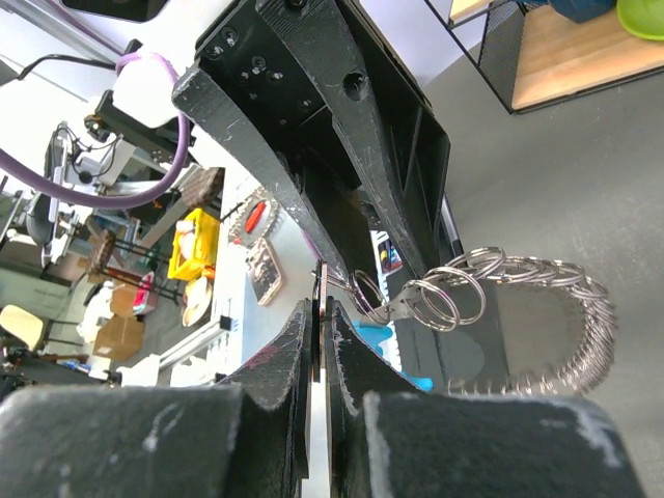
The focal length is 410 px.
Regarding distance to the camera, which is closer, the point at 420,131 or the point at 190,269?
the point at 420,131

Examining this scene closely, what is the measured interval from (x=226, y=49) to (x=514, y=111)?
1.514 feet

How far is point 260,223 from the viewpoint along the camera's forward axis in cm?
89.1

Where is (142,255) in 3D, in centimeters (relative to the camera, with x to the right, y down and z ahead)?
(-158.5, 2.8, 339.1)

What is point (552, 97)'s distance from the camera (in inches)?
18.68

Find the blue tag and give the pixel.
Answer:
(378, 333)

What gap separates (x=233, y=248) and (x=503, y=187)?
636 mm

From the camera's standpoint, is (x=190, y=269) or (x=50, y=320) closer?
(x=190, y=269)

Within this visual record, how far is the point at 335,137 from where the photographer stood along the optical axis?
188 mm

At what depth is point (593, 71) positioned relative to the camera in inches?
17.47

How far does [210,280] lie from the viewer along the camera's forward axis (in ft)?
8.68

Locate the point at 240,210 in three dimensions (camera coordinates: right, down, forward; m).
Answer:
(-0.227, -0.105, 1.006)

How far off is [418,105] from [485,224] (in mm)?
352

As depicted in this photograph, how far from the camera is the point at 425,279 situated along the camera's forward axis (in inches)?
5.82

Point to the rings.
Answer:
(458,292)

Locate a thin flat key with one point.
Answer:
[321,282]

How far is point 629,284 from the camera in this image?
0.36 m

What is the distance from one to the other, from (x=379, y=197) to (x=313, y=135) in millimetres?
56

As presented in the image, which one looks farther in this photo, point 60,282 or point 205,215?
point 60,282

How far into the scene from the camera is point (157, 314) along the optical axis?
3407mm
